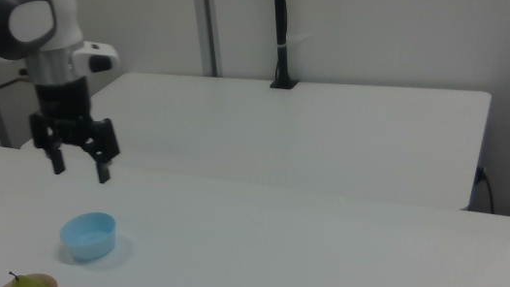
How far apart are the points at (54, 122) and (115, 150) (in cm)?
10.4
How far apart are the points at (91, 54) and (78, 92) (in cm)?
5.9
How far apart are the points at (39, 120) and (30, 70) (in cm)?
11.5
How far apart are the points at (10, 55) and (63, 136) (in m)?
0.192
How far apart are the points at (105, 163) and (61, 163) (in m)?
0.101
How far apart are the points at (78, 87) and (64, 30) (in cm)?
8.4
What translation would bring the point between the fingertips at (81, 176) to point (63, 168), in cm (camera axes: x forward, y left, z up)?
2.2, 3.5, 1.5
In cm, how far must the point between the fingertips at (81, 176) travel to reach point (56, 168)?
4.5
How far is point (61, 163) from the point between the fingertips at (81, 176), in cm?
4.6
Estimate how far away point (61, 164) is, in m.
0.963
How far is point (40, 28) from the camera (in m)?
0.738
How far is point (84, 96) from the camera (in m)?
0.863
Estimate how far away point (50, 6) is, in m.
0.748
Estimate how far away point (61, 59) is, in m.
0.807
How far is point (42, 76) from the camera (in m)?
0.816
